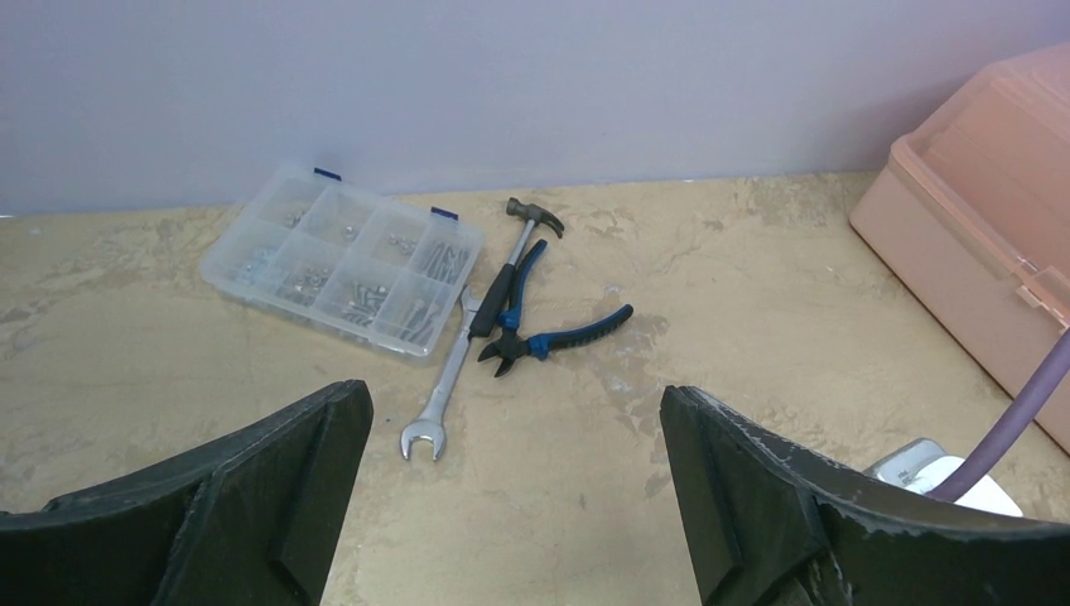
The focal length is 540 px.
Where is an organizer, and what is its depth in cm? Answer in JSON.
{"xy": [347, 259], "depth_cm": 46.3}
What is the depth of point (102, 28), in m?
0.377
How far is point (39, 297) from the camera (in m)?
0.444
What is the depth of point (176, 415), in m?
0.411
